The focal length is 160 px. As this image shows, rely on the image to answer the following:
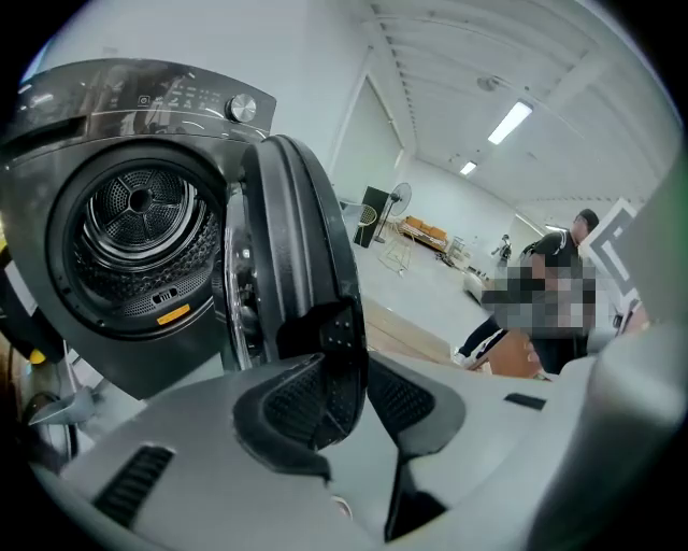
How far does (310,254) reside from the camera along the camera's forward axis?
0.094 m

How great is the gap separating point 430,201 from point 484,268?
2.881m

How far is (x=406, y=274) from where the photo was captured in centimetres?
253.8

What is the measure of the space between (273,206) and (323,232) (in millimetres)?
36

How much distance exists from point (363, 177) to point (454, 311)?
283.3 centimetres

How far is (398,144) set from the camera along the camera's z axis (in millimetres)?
3449

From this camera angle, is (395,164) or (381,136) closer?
(381,136)

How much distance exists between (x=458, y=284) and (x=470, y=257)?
7.874 feet

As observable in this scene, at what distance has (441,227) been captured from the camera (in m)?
4.772

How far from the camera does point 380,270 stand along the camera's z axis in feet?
7.660

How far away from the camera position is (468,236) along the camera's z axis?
14.523 feet

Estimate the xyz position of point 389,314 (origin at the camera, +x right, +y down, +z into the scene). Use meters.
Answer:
(0.407, 0.345, 1.379)

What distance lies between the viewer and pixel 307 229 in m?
0.094

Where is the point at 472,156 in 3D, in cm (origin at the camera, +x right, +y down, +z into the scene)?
(302.3, -280.1, 267.2)

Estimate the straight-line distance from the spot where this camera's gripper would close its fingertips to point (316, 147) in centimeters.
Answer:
181.5

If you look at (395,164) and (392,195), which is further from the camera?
(395,164)

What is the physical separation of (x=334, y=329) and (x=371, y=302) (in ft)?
4.558

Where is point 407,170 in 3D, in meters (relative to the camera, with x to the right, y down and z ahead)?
(2.123, -3.473, 4.585)

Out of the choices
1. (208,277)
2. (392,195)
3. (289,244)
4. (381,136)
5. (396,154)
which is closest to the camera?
(289,244)

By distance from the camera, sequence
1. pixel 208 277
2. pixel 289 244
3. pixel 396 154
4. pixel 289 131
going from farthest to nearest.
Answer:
pixel 396 154 > pixel 289 131 > pixel 208 277 > pixel 289 244

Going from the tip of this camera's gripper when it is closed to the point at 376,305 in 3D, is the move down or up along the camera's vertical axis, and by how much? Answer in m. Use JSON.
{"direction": "down", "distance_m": 0.216}

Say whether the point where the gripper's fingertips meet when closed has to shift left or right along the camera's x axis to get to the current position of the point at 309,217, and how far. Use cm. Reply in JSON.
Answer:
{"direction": "left", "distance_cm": 2.9}

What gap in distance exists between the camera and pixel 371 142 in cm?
237.8

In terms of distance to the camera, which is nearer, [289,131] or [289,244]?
[289,244]

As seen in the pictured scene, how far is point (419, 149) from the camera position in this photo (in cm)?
388.7

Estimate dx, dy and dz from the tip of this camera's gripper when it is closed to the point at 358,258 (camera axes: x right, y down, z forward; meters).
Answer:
(0.218, -0.310, 2.320)

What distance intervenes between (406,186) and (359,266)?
2.231 metres
